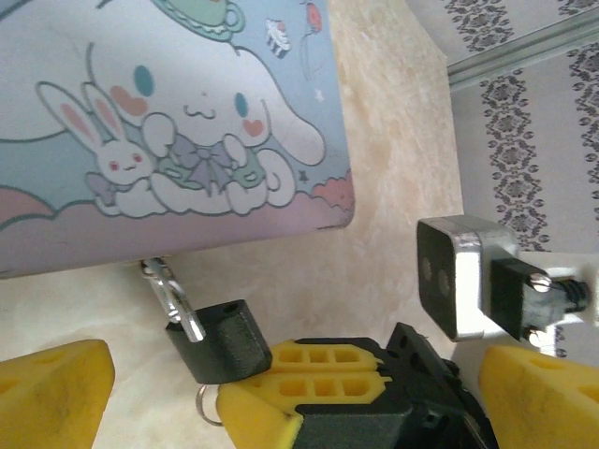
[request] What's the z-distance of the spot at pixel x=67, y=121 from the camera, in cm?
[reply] 8.2
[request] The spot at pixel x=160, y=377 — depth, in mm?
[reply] 166
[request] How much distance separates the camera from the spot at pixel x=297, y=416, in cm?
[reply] 11.8
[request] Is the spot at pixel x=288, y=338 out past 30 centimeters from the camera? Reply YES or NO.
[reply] NO.
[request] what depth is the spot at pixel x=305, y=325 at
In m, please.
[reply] 0.251
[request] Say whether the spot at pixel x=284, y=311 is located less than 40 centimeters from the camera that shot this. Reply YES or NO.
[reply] YES.
